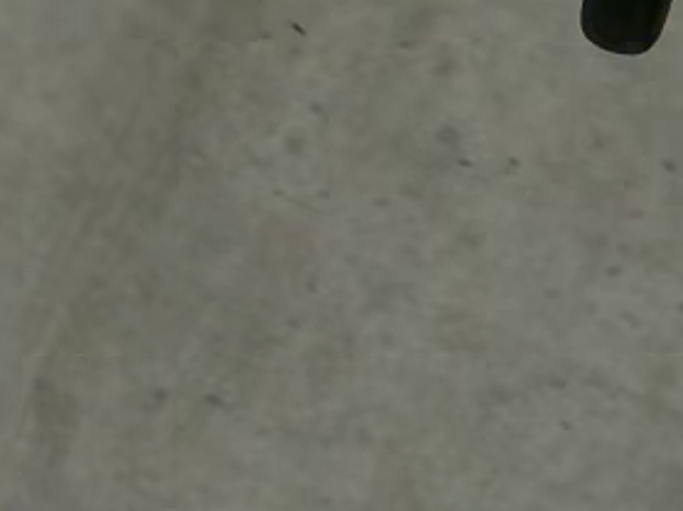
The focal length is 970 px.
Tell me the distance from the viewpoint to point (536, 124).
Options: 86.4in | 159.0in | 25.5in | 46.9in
25.5in
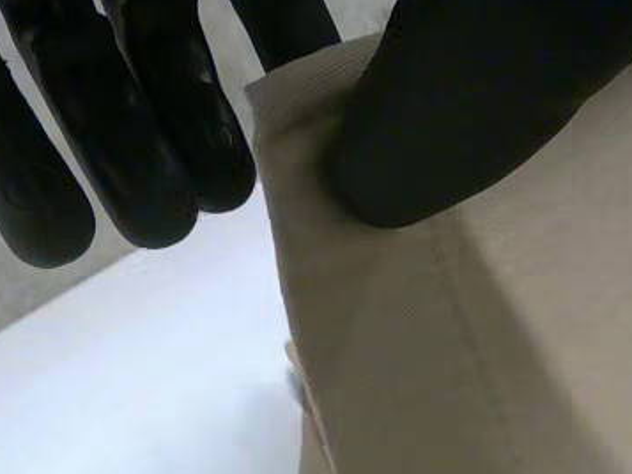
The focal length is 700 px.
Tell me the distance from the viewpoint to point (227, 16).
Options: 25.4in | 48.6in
25.4in
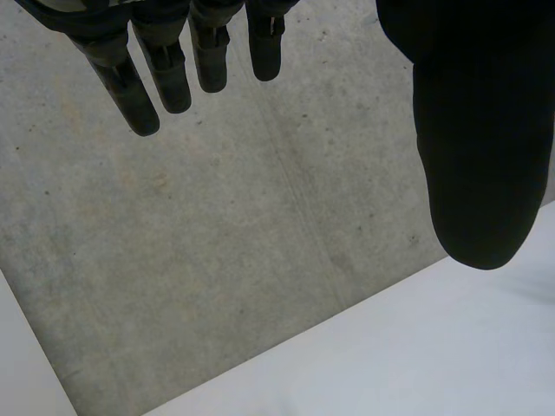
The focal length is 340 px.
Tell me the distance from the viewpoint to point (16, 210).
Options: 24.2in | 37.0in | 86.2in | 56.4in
24.2in
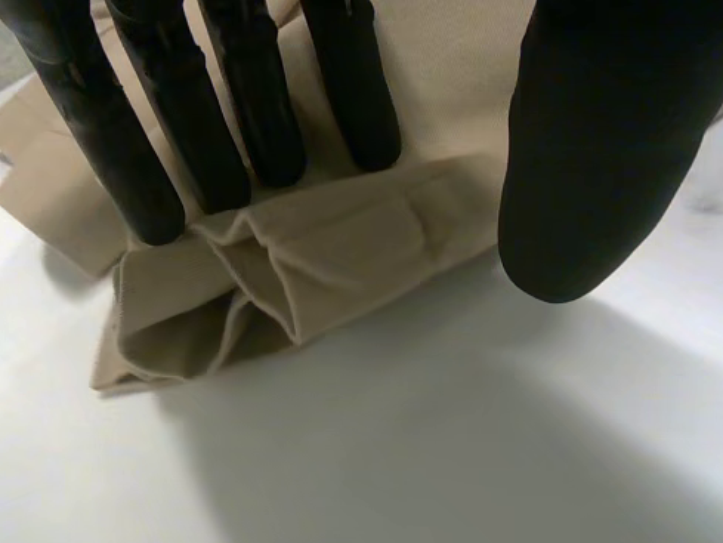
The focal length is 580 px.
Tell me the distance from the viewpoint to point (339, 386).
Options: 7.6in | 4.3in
7.6in
